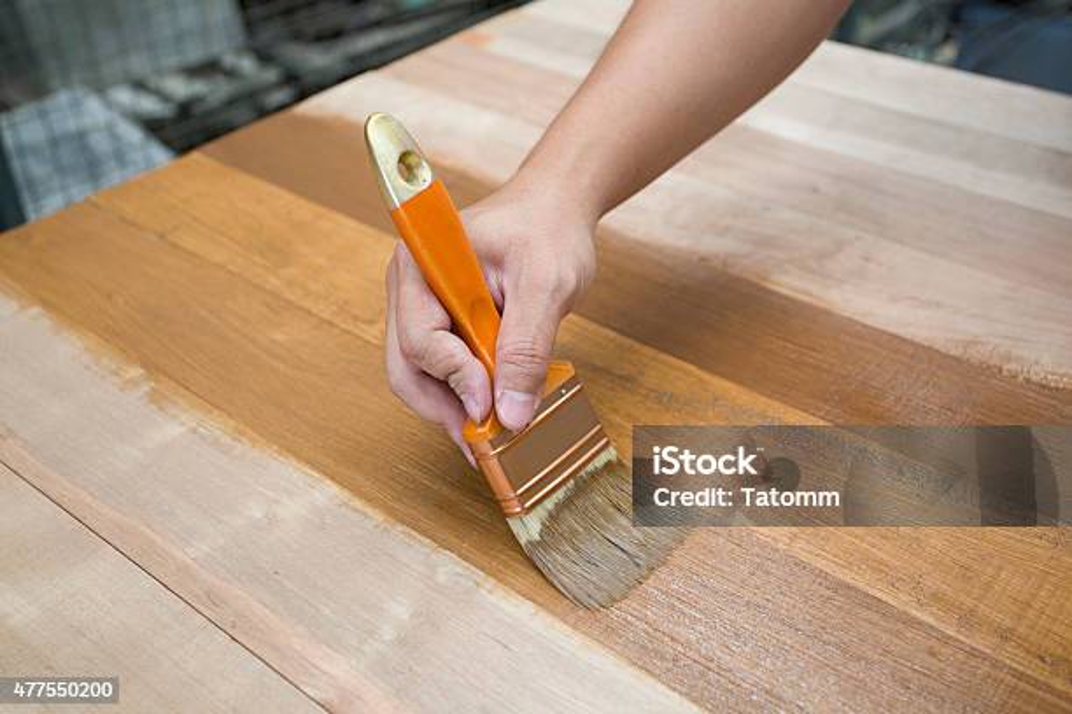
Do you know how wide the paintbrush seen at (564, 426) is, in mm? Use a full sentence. Measured across, the paintbrush seen at (564, 426) comes to 47 mm.
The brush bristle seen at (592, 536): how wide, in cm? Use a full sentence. The true width of the brush bristle seen at (592, 536) is 5.4 cm.
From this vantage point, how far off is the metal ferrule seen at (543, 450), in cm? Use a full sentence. Looking through the camera, the metal ferrule seen at (543, 450) is about 59.7 cm away.
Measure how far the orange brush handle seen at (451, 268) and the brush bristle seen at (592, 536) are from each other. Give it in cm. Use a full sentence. The segment joining the orange brush handle seen at (451, 268) and the brush bristle seen at (592, 536) has a length of 11.6 cm.
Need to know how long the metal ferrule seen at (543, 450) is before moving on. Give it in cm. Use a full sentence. The real-world length of the metal ferrule seen at (543, 450) comes to approximately 4.8 cm.
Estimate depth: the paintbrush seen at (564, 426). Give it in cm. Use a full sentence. Relative to the camera, the paintbrush seen at (564, 426) sits at a depth of 60.4 cm.
